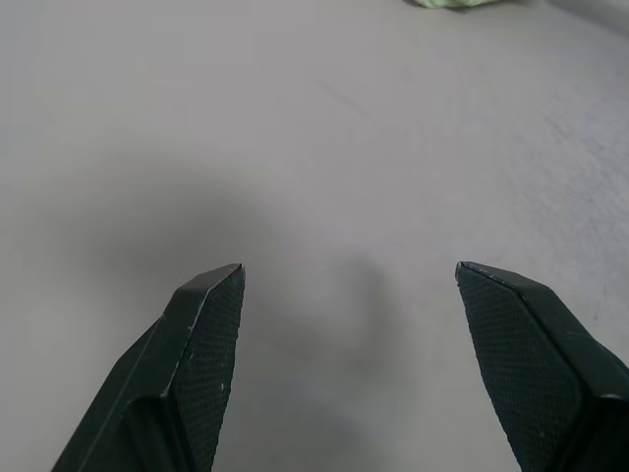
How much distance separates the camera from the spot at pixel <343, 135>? 17.9 centimeters.
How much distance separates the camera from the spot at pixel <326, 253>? 13.8 centimeters.
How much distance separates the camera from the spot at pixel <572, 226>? 18.5 centimeters.
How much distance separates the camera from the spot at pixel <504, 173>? 19.3 centimeters.
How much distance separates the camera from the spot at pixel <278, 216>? 14.4 centimeters.
